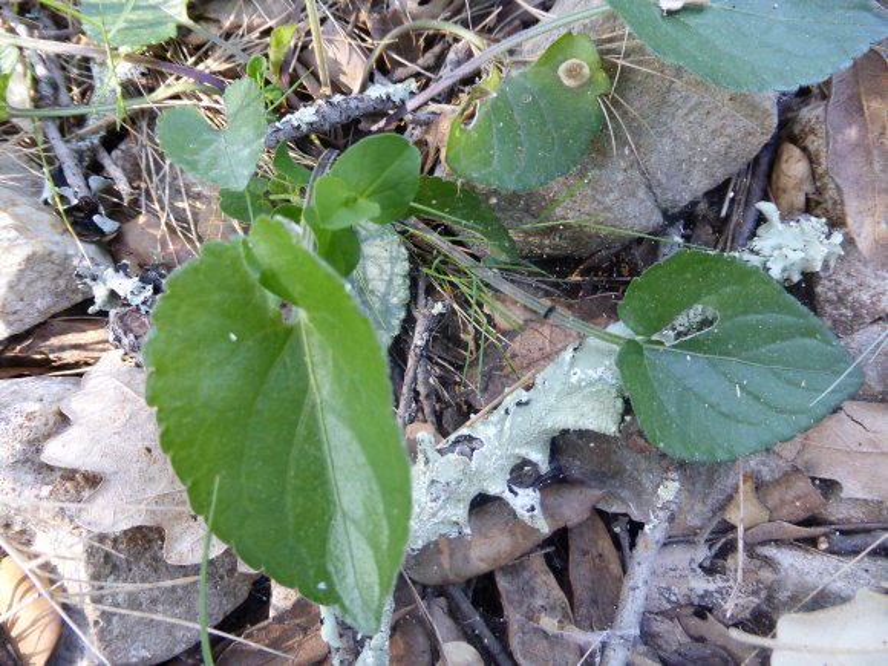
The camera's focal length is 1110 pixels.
A ruler laid along the green leaf located at <282, 420> would read about 46 millimetres.
Depth comparison of the green leaf located at <282, 420> and the white lichen crust located at <515, 441>: the farther is the white lichen crust.
The white lichen crust located at <515, 441> has a width of 18 millimetres.
The estimated depth of the curled dry leaf located at <124, 461> from the camera is 154 millimetres.
As far as I can tell, the plant stem located at <510, 287> is 160 millimetres from the camera.
The plant stem located at <510, 287> is roughly 2 millimetres across.
